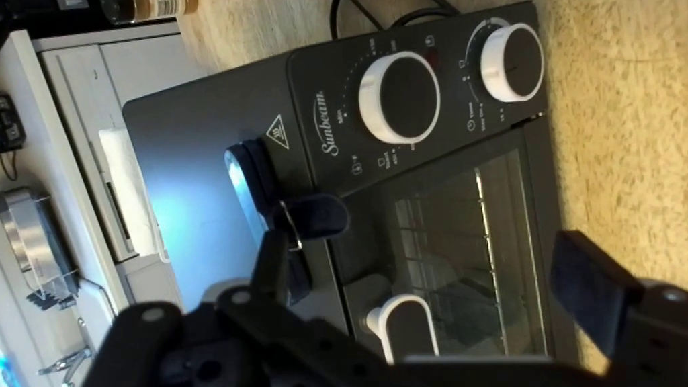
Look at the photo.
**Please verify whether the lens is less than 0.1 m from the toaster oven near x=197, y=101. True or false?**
false

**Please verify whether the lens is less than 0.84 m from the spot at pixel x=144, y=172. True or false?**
true

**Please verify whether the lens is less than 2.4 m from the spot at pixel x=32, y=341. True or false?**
true

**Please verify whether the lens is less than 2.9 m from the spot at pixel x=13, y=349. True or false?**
true

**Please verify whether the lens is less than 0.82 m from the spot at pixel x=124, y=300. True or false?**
false

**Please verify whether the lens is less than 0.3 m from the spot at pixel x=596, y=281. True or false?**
true

